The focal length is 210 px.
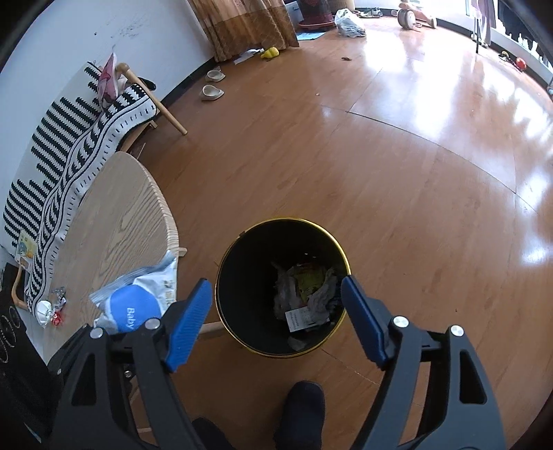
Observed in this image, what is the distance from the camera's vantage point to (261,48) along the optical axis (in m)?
1.38

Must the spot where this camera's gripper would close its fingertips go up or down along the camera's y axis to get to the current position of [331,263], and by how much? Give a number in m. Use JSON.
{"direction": "down", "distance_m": 0.050}

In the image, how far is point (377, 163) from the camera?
0.64 meters

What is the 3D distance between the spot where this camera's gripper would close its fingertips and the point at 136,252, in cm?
19.9

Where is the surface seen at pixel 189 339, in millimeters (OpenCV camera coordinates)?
(-38, 49, 78)

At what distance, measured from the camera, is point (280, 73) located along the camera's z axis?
3.566ft

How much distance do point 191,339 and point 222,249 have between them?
0.65 m

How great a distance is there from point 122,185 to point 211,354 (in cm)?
55.6

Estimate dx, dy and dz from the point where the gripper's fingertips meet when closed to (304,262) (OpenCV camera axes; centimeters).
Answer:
(6.9, 5.6, 41.2)

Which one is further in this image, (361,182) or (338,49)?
(338,49)

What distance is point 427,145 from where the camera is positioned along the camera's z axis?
60.3cm

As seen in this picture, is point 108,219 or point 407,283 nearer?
point 108,219

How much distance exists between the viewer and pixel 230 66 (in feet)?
4.68

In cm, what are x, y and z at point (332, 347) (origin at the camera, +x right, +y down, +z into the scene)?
(14.5, 31.6, 48.1)

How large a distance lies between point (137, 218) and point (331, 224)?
1.685 ft

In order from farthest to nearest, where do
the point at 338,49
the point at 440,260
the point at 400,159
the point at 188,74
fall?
the point at 188,74, the point at 338,49, the point at 400,159, the point at 440,260

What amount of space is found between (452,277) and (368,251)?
276 millimetres

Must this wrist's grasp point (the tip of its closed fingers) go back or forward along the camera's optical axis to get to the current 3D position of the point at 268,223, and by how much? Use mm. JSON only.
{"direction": "forward", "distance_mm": 257}

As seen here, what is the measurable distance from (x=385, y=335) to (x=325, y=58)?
1509mm

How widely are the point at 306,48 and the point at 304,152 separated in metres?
1.15

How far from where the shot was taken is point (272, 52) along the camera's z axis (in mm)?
1194

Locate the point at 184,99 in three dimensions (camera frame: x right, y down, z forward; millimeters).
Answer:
(-784, -1078, 1433)

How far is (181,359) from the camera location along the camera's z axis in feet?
0.21

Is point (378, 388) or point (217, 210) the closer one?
point (378, 388)

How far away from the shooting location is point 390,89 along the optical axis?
759mm

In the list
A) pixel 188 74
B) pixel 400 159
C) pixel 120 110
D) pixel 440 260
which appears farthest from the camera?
pixel 188 74

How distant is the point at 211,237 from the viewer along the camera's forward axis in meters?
0.75
